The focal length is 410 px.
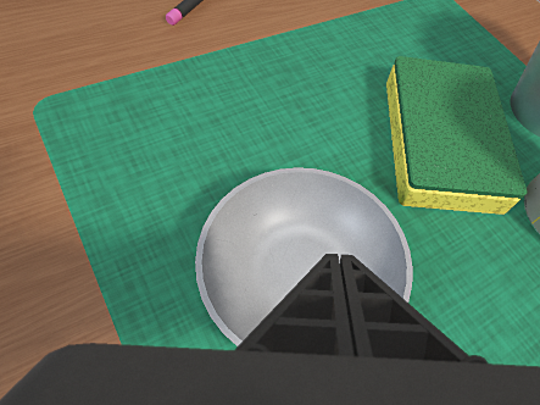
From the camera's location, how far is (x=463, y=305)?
219mm

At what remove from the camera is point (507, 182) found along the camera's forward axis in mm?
232

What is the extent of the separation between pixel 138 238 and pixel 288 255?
0.08 metres

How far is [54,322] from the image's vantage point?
8.21 inches

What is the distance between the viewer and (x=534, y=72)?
0.885ft

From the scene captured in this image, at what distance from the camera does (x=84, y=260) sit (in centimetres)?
22.6

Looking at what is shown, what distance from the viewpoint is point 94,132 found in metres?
0.27

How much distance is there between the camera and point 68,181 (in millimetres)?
251

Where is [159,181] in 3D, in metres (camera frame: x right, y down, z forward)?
(-0.065, -0.012, 0.254)

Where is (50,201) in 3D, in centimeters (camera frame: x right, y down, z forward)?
(-12.2, 0.0, 24.3)

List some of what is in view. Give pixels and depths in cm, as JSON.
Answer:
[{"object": "sponge", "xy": [451, 138], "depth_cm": 24.8}, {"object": "bowl", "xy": [289, 240], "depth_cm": 23.1}]

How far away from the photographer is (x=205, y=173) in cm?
25.8
